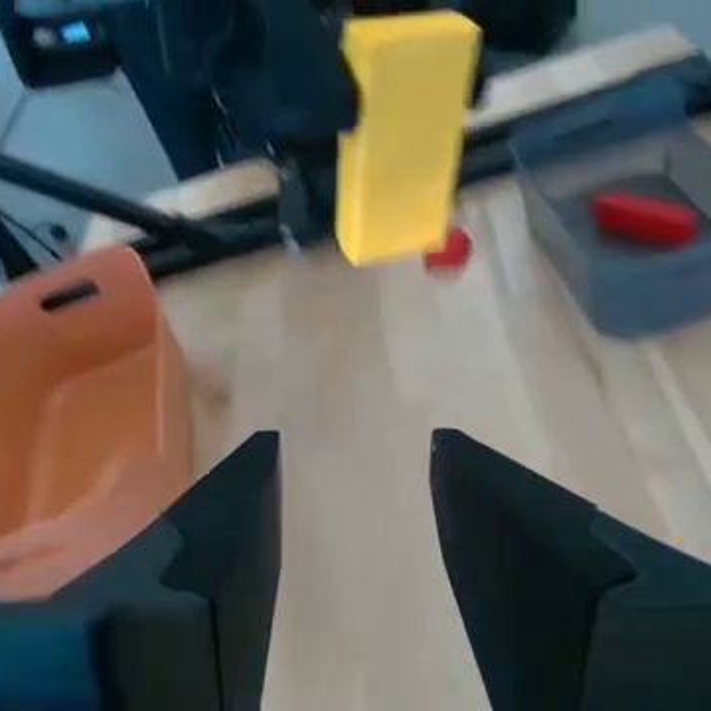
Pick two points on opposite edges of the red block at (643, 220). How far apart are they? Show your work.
Physical span ≈ 7.7 cm
Opposite edges: (591, 213), (696, 229)
Span in pixels = √((696 − 591)² + (229 − 213)²) = 106 px
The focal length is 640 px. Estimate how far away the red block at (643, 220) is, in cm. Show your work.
Distance from the camera = focal length × physical span / span in pixels = 640 × 7.7 / 106 = 46.5 cm
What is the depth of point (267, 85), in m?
0.176
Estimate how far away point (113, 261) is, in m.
0.546
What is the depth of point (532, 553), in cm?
7.1
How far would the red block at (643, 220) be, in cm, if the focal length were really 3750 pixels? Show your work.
Distance from the camera = focal length × physical span / span in pixels = 3750 × 7.7 / 106 = 272.4 cm
